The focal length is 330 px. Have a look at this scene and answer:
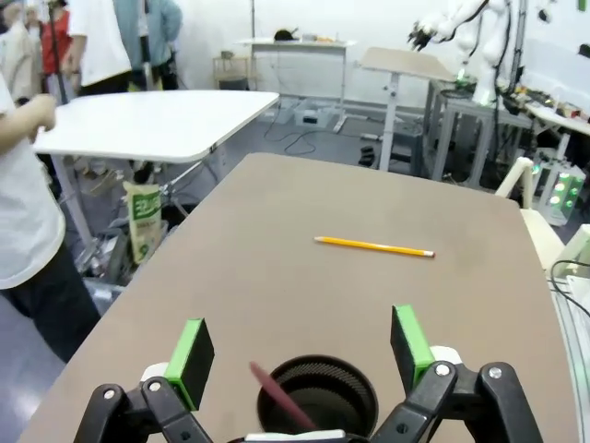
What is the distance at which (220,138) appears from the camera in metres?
0.819

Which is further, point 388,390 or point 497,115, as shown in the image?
point 497,115

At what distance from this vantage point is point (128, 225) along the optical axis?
5.459 feet

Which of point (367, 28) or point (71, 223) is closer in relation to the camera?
point (71, 223)

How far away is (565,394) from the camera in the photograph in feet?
0.897

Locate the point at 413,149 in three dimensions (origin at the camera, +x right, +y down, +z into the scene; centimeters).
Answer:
(83.2, -56.6, 226.5)

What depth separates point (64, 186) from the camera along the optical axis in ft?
4.514

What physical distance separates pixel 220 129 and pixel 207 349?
2.639ft

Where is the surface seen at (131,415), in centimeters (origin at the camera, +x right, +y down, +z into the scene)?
(-5.6, 6.3, 9.0)

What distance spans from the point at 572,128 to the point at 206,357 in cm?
244.2

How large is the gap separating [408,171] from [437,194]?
2.075 m

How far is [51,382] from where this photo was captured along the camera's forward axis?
43.99 inches

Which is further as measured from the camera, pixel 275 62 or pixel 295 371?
pixel 275 62

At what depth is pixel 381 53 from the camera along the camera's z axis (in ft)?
7.531

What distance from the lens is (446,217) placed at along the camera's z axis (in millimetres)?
553

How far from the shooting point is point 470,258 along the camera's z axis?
468mm

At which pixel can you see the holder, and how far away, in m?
(318, 398), 0.261 m

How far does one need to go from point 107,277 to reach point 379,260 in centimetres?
137.9
